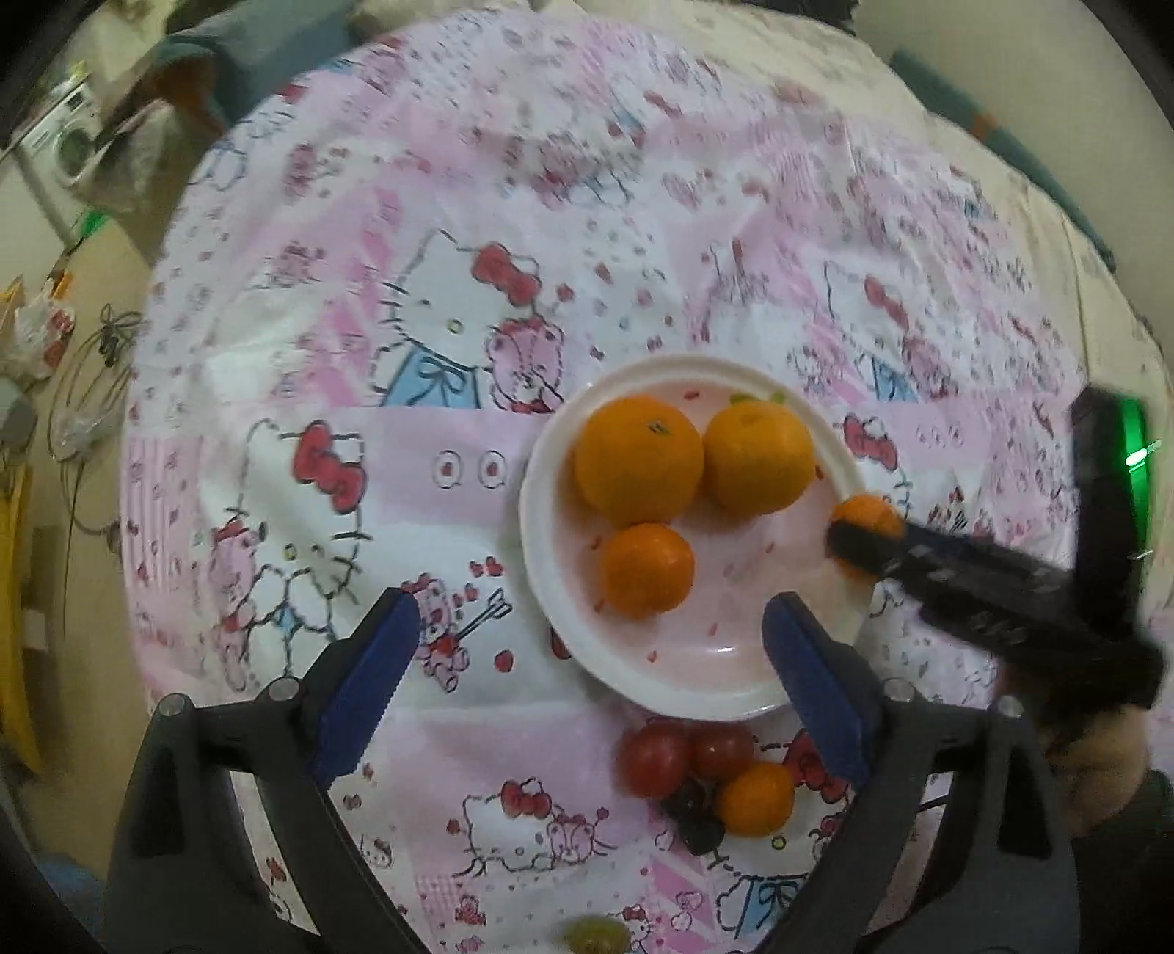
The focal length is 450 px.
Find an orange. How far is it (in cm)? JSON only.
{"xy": [637, 452], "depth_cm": 19.5}
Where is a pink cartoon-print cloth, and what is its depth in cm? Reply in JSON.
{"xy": [483, 213], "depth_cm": 27.4}
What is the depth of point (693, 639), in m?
0.214
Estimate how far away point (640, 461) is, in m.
0.195
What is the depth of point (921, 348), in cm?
29.7
